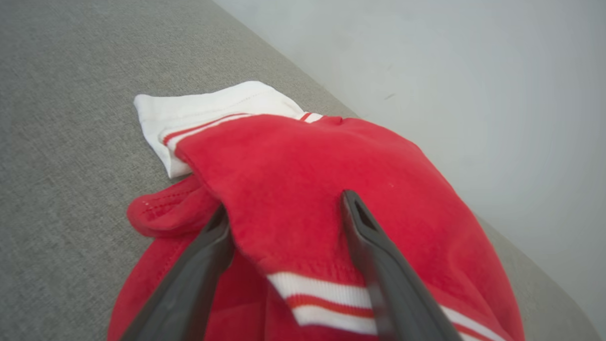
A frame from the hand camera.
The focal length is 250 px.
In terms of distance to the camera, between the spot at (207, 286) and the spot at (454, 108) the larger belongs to the spot at (454, 108).
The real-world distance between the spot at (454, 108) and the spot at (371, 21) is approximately 19.6 centimetres.
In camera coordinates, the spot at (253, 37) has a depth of 31.4 centimetres.
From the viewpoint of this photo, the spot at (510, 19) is 31.8 centimetres away.
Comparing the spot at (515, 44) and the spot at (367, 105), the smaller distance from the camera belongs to the spot at (515, 44).
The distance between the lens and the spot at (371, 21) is 40.2 centimetres.
